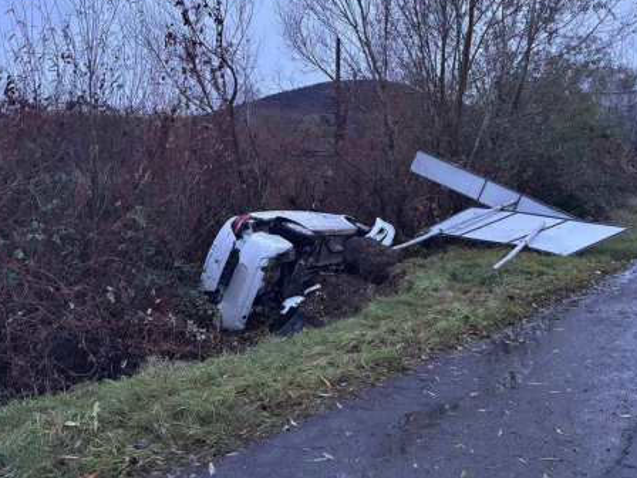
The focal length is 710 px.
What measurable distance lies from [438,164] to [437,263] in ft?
8.58

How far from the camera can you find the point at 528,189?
15461mm

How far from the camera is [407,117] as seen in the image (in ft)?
44.1

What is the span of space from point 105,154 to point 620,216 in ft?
43.0

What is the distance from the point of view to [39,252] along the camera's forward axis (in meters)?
6.97

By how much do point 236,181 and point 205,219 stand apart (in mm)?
921

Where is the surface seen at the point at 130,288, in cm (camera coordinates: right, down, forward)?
(-198, 51, 763)

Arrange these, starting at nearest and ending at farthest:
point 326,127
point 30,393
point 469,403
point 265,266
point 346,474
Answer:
point 346,474
point 469,403
point 30,393
point 265,266
point 326,127

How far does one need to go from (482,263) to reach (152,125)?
4975 mm

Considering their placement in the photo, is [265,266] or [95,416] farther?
[265,266]

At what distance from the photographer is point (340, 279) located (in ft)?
31.2

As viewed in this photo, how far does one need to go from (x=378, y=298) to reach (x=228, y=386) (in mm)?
3947

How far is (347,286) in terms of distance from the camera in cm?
935

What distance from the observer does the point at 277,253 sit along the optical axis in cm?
793

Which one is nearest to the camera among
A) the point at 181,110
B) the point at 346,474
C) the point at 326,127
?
the point at 346,474

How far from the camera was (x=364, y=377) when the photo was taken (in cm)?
555

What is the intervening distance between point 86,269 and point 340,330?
8.95 feet

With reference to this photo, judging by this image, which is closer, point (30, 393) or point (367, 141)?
point (30, 393)

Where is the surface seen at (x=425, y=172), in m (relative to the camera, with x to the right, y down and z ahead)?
(1.91, -1.18, 12.54)

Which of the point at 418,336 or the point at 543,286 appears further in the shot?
the point at 543,286

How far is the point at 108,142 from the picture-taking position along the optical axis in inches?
323

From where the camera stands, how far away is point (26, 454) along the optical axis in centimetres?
411

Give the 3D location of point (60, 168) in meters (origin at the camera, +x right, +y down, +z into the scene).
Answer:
(-2.80, -0.77, 7.82)
